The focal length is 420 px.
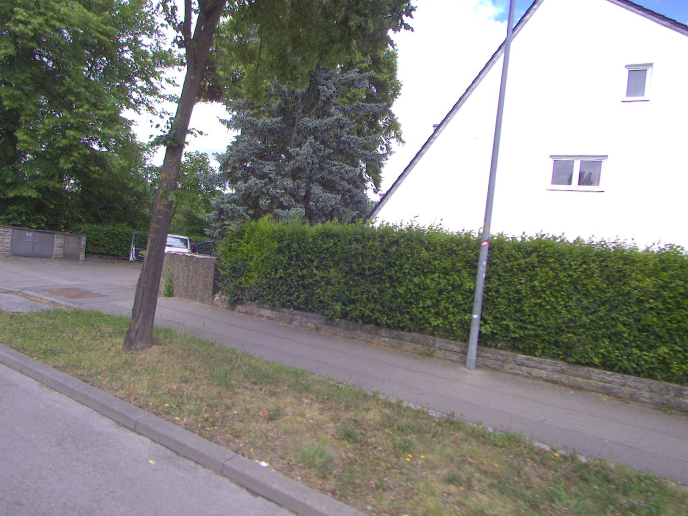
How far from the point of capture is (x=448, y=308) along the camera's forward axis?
712 centimetres

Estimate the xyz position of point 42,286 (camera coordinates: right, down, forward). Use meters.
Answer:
(-7.89, 0.71, 10.93)

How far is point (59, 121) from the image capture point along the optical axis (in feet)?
54.5

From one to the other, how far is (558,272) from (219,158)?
15.2 metres

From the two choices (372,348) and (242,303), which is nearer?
(372,348)

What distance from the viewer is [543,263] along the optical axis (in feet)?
21.5

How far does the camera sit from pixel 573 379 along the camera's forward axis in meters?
6.15

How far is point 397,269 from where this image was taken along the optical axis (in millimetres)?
7610

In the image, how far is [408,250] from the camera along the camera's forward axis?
7.67m

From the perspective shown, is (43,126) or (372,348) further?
(43,126)

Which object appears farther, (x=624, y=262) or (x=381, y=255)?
(x=381, y=255)

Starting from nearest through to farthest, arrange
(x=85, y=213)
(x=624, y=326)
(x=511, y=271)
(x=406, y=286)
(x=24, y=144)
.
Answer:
(x=624, y=326)
(x=511, y=271)
(x=406, y=286)
(x=24, y=144)
(x=85, y=213)

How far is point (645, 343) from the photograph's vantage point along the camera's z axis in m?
5.77

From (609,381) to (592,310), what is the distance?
96cm

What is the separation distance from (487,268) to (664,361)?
8.34 ft

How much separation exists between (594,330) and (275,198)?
12675 mm

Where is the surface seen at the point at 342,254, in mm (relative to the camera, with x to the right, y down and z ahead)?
(-43, -56, 8289)

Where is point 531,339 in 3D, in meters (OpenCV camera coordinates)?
(2.82, 1.19, 6.43)

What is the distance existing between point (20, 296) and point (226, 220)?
1025cm

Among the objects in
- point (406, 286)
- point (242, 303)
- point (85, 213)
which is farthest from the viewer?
point (85, 213)

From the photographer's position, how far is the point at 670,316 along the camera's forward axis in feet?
18.6

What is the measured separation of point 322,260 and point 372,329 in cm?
170

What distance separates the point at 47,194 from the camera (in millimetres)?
18385
